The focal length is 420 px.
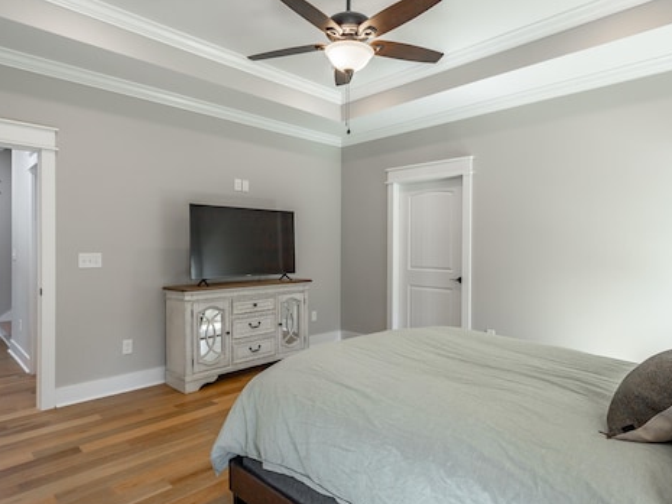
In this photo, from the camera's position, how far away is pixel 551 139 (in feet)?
12.0

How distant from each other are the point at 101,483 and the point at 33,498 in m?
0.30

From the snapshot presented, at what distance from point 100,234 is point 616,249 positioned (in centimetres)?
416

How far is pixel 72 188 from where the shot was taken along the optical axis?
130 inches

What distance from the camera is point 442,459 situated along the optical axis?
4.00 feet

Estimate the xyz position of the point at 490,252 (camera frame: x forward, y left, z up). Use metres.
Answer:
(4.05, -1.48, 0.00)

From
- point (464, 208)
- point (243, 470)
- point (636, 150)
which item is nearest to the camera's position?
point (243, 470)

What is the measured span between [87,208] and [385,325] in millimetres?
3252

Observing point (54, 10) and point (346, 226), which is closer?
point (54, 10)

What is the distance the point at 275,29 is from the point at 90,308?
2.65 meters

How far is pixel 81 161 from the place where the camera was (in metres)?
3.36

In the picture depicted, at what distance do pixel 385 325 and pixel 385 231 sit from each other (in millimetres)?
1102

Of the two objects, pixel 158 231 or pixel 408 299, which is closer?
pixel 158 231

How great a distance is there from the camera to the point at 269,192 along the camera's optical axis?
15.3 ft

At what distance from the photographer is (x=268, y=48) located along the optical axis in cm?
349

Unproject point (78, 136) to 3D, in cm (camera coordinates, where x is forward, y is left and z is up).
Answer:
(334, 205, 92)

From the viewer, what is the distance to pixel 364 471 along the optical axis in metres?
1.35

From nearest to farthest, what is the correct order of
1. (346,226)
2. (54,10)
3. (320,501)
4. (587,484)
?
(587,484), (320,501), (54,10), (346,226)

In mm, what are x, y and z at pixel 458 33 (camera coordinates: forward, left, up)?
(3243, -943, 1677)

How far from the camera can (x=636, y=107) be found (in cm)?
324

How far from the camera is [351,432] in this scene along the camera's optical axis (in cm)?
144

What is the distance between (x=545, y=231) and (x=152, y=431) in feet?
11.5

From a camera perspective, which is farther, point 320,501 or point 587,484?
point 320,501
